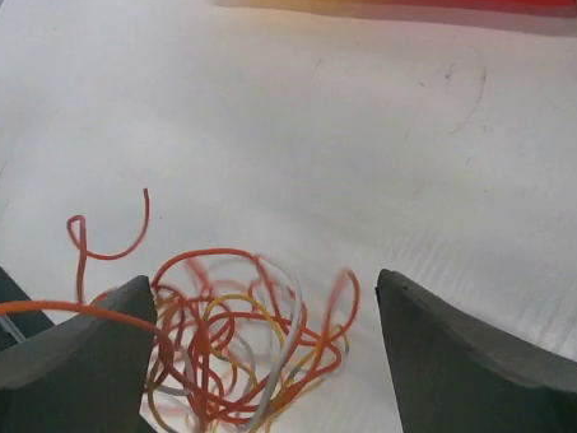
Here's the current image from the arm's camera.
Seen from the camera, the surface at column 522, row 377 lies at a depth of 7.3 cm.
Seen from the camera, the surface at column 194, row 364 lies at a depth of 27.0 cm.
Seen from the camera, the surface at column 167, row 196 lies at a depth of 32.4 cm.
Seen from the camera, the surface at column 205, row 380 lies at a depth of 26.3 cm.
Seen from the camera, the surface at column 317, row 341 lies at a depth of 23.6 cm.
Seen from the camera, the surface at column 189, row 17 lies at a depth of 37.0 cm.
